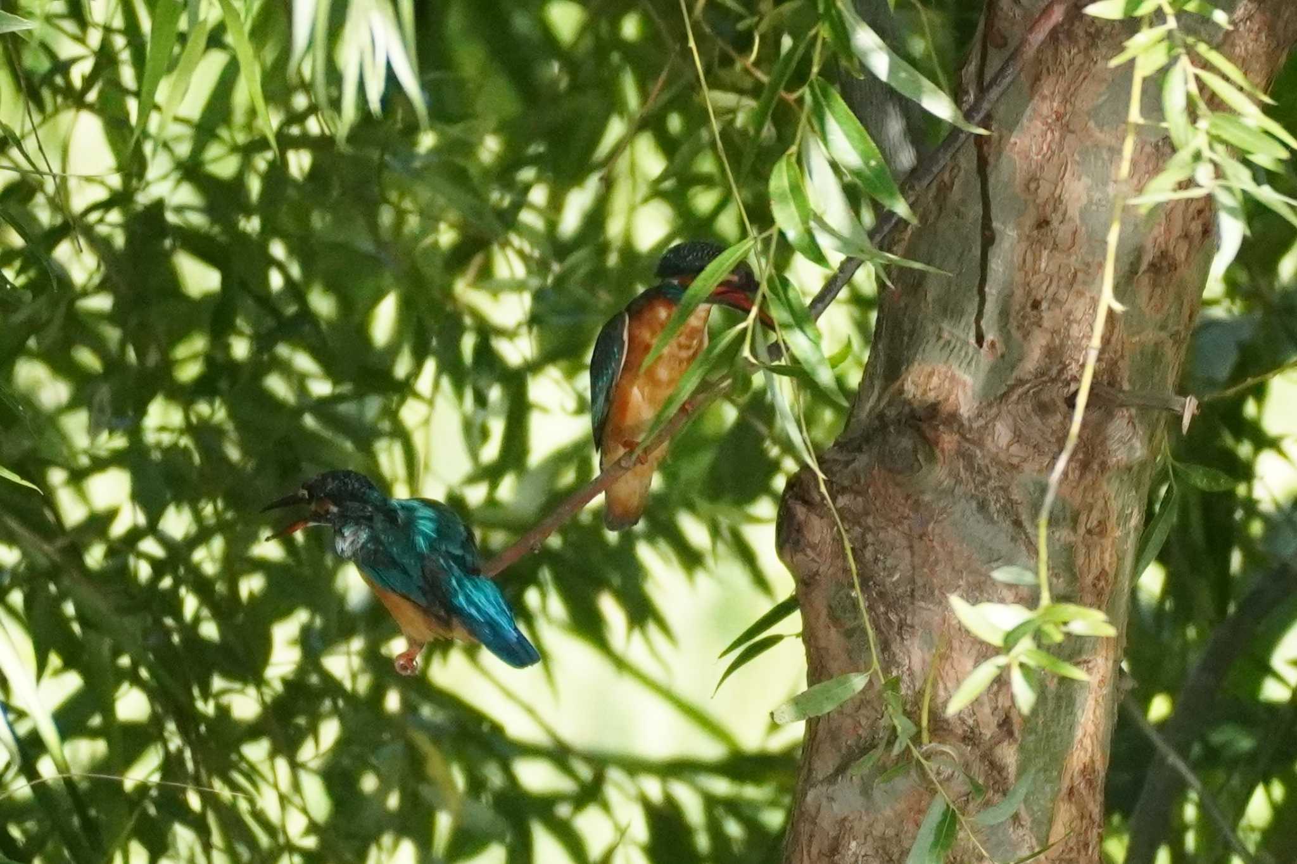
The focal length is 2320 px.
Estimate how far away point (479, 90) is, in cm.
144.8
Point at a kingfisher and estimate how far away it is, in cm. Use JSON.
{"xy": [655, 382], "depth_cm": 106.9}
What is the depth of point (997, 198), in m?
0.847
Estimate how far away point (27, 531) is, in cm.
119.5
